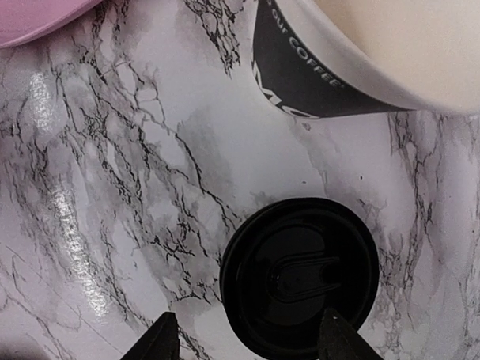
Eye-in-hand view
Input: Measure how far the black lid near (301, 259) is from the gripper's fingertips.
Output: 6.7 cm
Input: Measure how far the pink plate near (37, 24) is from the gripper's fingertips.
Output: 21.5 cm
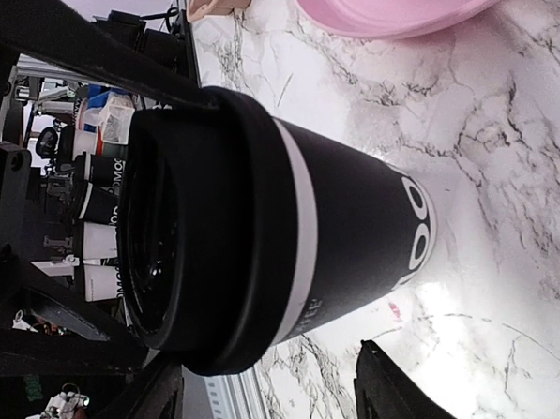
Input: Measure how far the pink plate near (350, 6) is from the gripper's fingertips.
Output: 20.5 cm
